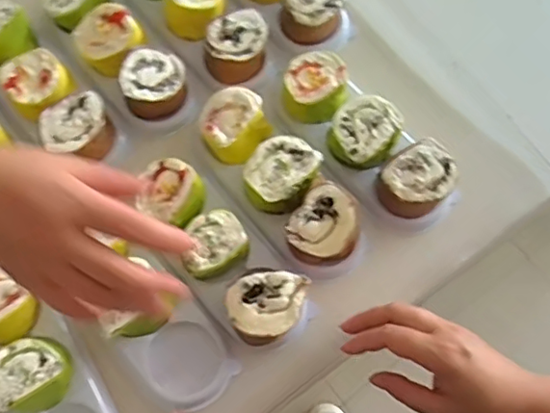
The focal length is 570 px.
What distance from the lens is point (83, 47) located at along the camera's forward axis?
550 mm

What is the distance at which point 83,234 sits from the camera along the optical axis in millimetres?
327

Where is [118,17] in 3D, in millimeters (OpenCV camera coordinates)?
(-151, -182, 551)

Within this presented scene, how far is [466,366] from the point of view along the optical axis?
1.417 feet

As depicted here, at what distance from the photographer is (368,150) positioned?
532mm

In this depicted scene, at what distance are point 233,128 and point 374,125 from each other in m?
0.129

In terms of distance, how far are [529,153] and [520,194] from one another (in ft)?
0.135

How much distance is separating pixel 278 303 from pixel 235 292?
3.7 centimetres

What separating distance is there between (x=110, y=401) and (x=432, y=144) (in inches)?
14.25

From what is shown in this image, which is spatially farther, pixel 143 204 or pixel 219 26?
pixel 219 26

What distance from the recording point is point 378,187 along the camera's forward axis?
0.547 m

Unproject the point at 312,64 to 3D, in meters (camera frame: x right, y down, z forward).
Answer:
(0.035, -0.134, 0.549)

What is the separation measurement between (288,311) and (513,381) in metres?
0.174

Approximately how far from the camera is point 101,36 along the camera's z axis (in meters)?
0.547

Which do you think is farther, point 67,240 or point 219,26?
point 219,26

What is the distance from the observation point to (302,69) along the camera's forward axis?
548mm

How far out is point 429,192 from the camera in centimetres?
51.4

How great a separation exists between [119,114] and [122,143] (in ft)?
0.129

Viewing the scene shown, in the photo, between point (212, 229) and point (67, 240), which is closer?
point (67, 240)

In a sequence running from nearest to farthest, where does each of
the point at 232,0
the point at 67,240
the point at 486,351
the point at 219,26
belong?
the point at 67,240, the point at 486,351, the point at 219,26, the point at 232,0

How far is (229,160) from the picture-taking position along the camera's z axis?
1.795 ft

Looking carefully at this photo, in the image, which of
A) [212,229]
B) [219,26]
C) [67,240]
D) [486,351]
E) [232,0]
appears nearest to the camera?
[67,240]

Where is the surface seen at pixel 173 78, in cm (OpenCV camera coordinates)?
(-9.6, -12.1, 54.2)
